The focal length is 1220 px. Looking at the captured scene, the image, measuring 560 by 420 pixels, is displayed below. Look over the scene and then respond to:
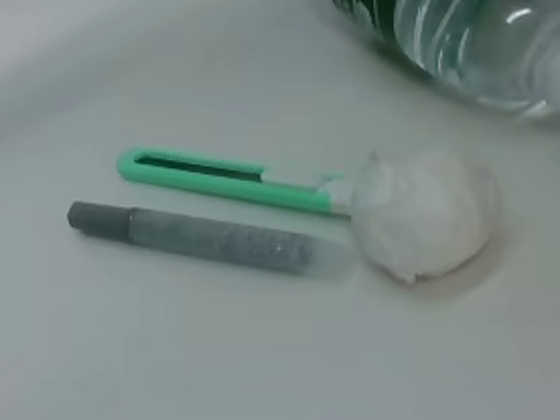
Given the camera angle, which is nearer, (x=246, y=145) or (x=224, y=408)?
(x=224, y=408)

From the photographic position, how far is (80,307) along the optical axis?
0.48 m

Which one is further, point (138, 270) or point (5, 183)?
point (5, 183)

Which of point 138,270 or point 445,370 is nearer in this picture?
point 445,370

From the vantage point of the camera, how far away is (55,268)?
0.50m

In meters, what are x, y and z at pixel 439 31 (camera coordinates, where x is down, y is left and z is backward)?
(-0.070, -0.062, -0.477)

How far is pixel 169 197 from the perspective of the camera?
1.681 feet

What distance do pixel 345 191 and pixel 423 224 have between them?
4.3cm

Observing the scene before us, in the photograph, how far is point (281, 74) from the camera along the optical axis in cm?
55.8

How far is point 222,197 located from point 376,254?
0.09 m

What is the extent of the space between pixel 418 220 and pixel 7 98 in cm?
26.4

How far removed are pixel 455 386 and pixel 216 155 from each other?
0.579 feet

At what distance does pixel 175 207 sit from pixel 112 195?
3.5 cm

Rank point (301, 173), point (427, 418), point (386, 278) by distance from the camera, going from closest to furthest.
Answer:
point (427, 418), point (386, 278), point (301, 173)

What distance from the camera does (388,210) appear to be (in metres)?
0.43

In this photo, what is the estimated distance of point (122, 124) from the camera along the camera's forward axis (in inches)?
22.21

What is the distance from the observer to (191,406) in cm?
42.0

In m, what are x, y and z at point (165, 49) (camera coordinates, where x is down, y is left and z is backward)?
(-0.079, 0.056, -0.603)

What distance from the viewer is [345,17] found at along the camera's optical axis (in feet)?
1.89

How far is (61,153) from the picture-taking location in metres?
0.56

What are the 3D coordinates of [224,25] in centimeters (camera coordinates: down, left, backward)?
(-9.1, 2.7, -60.5)

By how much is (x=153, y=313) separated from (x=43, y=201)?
0.334ft

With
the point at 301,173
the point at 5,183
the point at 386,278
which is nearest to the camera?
the point at 386,278
